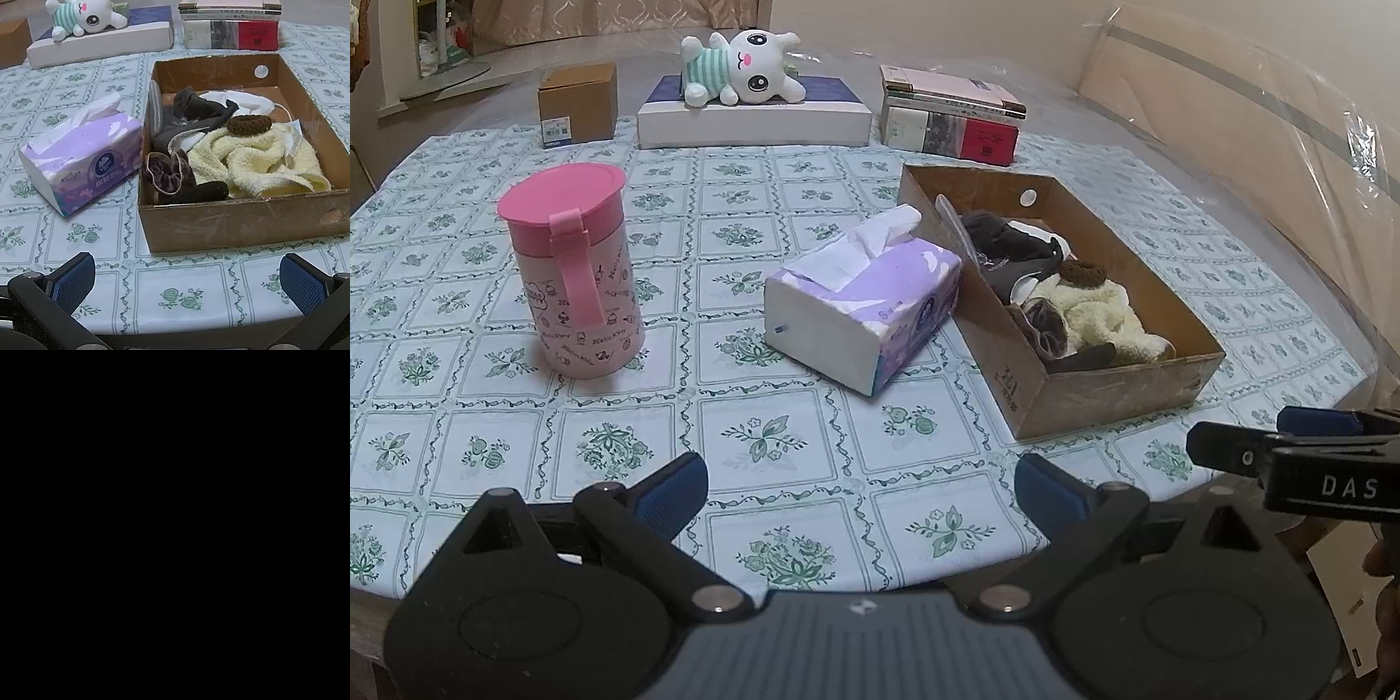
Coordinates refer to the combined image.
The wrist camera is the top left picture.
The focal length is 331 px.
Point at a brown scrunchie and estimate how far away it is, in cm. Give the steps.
Pixel: (249, 125)
Edge pixels: (226, 126), (271, 124)
Apparent span = √((271 - 226)² + (126 - 124)²) = 45 px
True span ≈ 5.2 cm
Distance from the camera = focal length · true span / apparent span = 331 · 5.2 / 45 = 38.2 cm
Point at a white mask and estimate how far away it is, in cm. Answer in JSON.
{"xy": [250, 101], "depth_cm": 45.8}
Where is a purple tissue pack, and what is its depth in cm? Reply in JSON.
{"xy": [85, 160], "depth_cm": 34.2}
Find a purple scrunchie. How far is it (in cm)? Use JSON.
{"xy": [169, 172], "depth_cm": 31.3}
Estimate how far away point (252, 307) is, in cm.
26.6
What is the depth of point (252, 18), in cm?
67.2
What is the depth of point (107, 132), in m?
0.364
